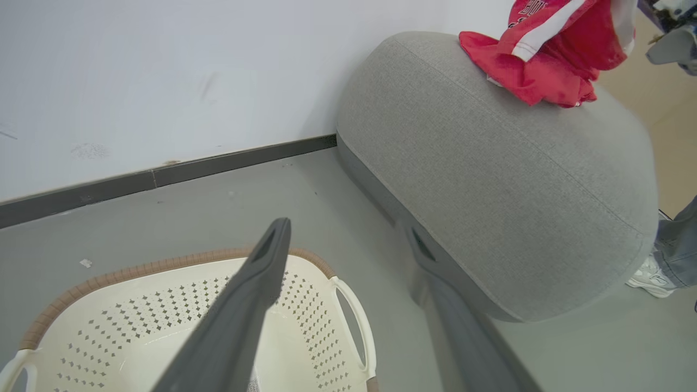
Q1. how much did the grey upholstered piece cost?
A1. can't tell from the photo

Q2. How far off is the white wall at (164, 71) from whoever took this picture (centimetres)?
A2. approximately 35.4 cm

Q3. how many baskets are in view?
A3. just one

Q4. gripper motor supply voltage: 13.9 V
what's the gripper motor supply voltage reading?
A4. 13.9 V

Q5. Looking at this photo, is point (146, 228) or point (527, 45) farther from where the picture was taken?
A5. point (146, 228)

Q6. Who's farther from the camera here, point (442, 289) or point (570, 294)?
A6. point (570, 294)

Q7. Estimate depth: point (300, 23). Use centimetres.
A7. approximately 42.0 cm

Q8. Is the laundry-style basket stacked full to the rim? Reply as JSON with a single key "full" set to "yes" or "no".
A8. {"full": "no"}

